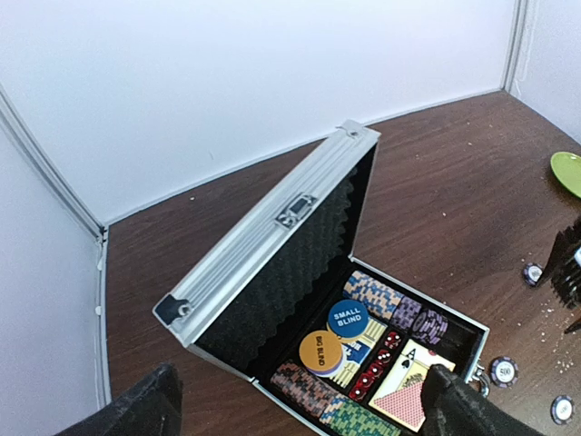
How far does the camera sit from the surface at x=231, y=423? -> Approximately 31.5 centimetres.
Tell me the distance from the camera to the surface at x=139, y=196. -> Approximately 58.7 centimetres.
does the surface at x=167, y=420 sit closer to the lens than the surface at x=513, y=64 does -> Yes.
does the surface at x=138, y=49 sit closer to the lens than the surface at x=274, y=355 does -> No.
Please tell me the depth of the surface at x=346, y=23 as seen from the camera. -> Approximately 48.7 centimetres.
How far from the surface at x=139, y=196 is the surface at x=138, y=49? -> Approximately 30.6 centimetres.
